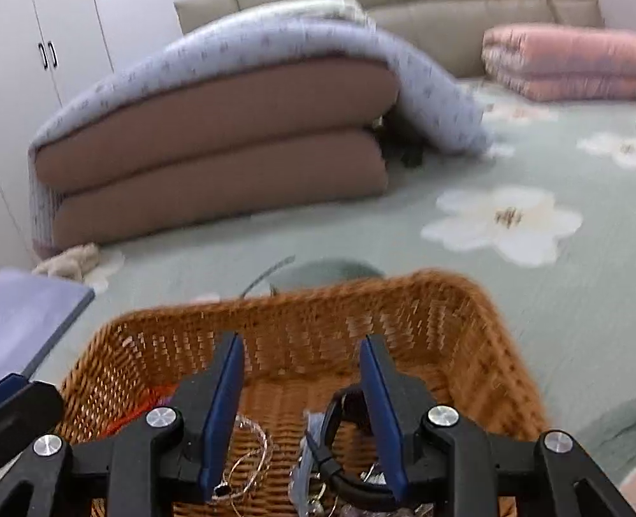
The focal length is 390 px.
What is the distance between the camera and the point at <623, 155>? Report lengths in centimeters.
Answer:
52.3
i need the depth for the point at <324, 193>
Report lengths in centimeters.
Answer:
56.6
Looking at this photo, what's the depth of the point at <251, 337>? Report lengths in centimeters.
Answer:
28.1
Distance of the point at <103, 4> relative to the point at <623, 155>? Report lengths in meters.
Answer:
2.278
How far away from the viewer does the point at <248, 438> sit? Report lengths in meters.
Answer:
0.223
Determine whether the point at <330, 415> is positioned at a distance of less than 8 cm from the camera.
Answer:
no
